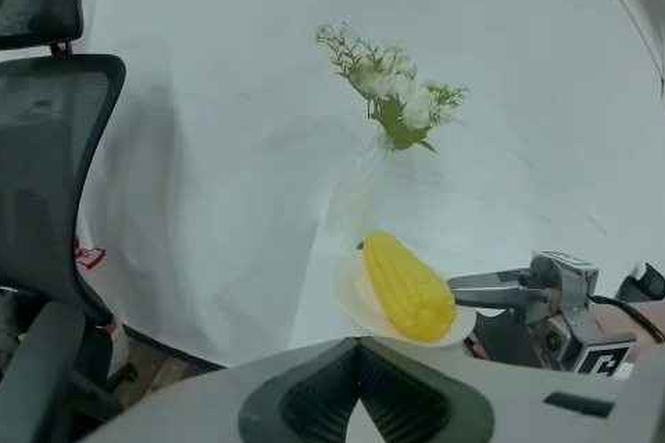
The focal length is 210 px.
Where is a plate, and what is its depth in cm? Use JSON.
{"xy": [371, 313], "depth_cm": 16.1}
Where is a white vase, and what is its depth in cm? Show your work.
Pixel: (349, 211)
Edges: (343, 249), (368, 139)
Span in pixels = sqrt((368 - 343)**2 + (249 - 139)**2) = 113 px
Physical span ~ 17.8 cm
Distance from the camera = focal length * physical span / span in pixels = 210 * 17.8 / 113 = 33.1 cm
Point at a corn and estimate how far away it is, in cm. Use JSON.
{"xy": [417, 303], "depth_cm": 12.7}
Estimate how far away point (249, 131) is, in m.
0.410
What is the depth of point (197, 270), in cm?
53.1
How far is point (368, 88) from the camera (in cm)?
26.4
